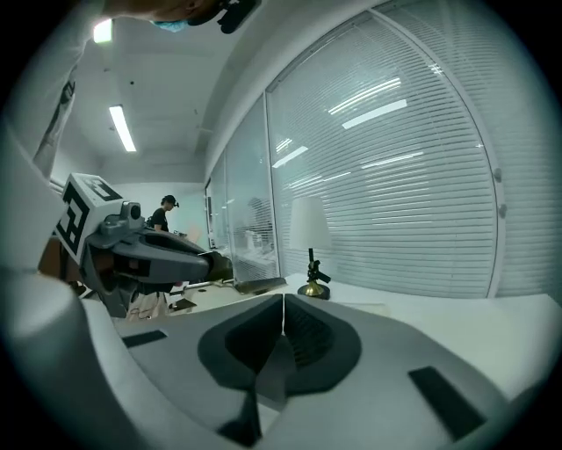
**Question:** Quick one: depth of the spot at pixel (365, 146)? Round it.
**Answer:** ~45 centimeters.

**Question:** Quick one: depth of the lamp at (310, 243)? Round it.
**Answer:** ~42 centimeters.

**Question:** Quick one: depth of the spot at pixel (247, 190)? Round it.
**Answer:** ~128 centimeters.

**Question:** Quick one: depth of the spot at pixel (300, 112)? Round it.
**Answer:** ~68 centimeters.

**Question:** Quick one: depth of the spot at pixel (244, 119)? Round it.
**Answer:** ~128 centimeters.

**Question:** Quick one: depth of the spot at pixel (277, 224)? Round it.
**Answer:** ~92 centimeters.

